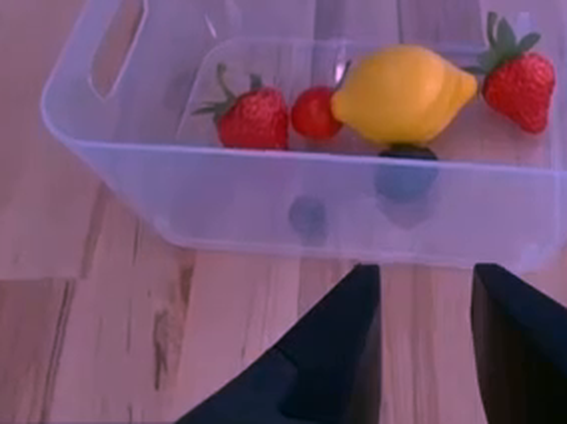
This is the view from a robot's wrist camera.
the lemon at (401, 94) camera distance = 26.3 cm.
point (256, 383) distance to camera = 6.8 cm.
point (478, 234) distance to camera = 23.5 cm.
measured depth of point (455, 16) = 33.1 cm.
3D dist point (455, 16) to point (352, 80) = 9.4 cm.
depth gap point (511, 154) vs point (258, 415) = 22.1 cm.
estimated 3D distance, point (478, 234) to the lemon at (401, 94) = 6.7 cm.
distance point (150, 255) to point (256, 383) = 22.2 cm.
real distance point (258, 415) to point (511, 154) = 24.9 cm.
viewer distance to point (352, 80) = 27.7 cm.
